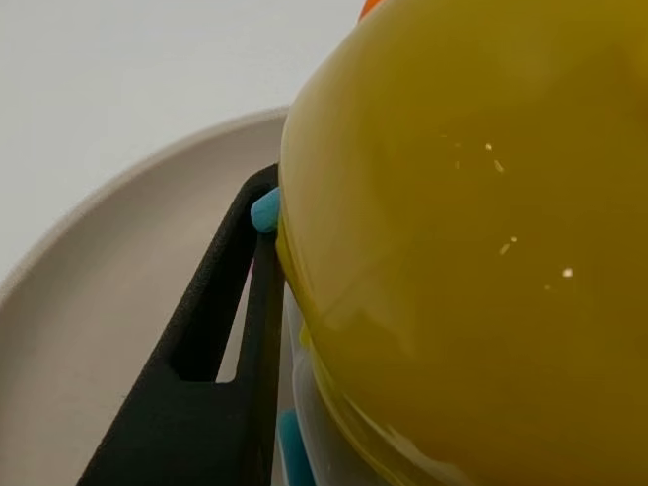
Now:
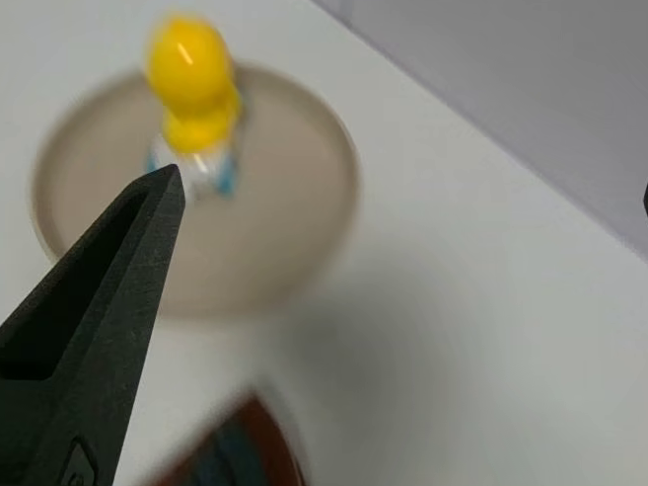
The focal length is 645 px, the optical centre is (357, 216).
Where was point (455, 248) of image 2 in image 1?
out of view
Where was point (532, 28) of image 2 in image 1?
out of view
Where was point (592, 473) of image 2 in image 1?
out of view
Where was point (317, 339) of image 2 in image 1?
out of view
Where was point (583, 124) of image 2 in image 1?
out of view
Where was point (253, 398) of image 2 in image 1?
out of view
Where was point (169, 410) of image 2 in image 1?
out of view
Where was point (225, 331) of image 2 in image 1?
out of view
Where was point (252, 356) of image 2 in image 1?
out of view
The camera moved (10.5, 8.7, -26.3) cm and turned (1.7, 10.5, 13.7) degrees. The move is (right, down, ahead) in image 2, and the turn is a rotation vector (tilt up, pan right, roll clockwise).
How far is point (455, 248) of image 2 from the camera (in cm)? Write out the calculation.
Same point in image 1: out of view, so can't triangulate
Depth by eye ≈ 46.7 cm
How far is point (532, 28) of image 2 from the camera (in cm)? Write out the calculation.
Same point in image 1: out of view, so can't triangulate
Depth by eye ≈ 45.8 cm
